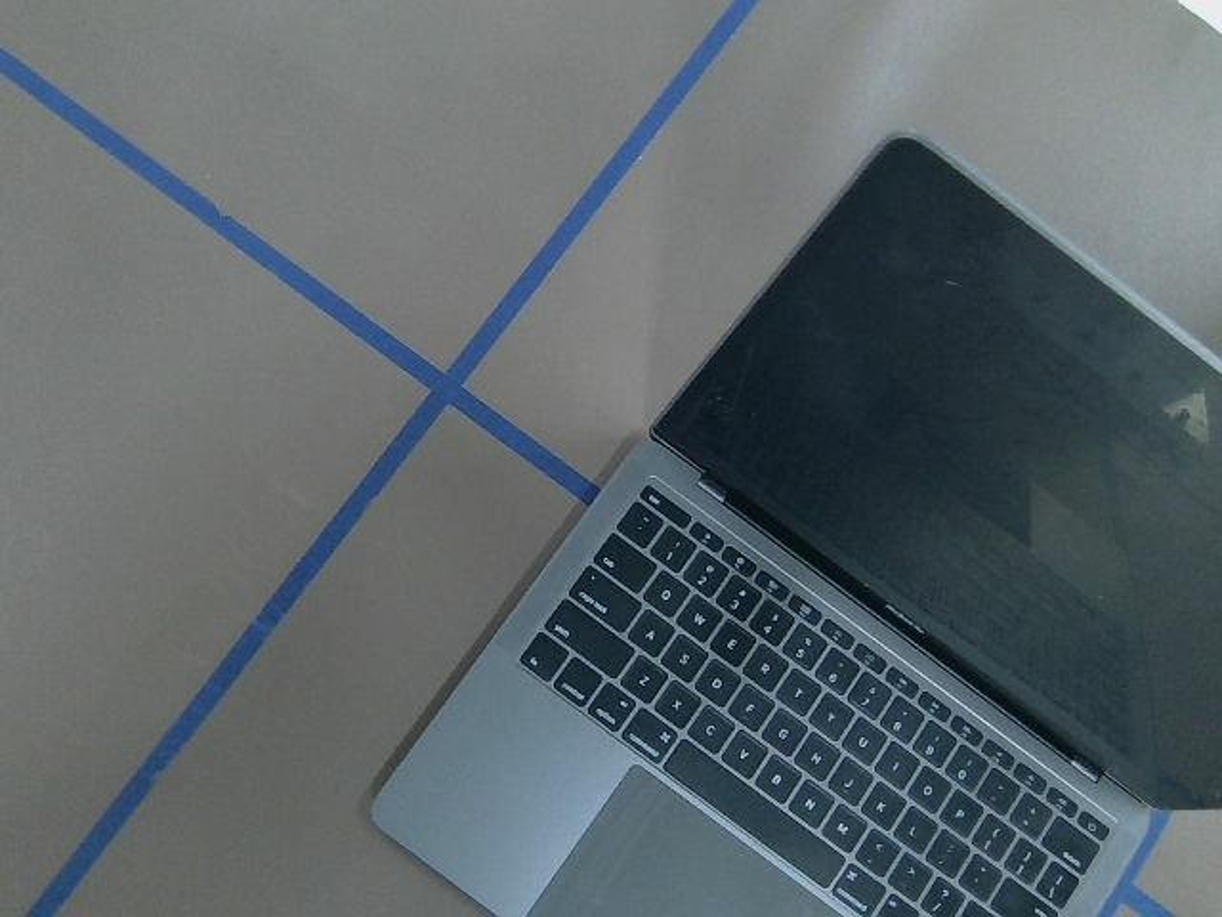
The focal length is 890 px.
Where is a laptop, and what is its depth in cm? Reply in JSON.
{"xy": [867, 648], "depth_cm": 42.2}
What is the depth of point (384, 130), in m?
0.431
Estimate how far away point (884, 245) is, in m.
0.273
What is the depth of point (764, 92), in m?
0.449
